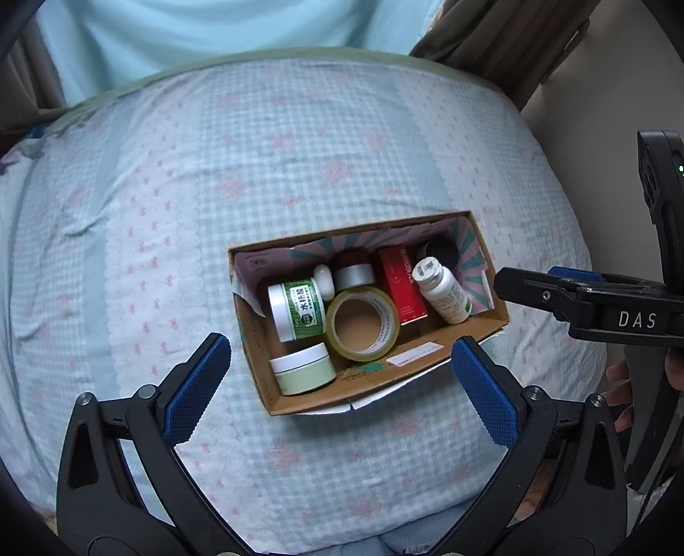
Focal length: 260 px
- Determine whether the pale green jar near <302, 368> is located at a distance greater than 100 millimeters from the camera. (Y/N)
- Y
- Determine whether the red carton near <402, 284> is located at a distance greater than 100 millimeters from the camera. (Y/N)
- Y
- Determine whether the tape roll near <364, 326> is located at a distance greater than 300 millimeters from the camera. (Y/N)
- Y
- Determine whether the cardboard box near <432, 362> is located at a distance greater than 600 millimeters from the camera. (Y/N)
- N
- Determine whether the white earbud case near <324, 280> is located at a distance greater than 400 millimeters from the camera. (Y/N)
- N
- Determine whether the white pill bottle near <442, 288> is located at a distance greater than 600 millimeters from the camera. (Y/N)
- N
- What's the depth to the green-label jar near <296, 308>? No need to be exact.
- about 279 millimeters
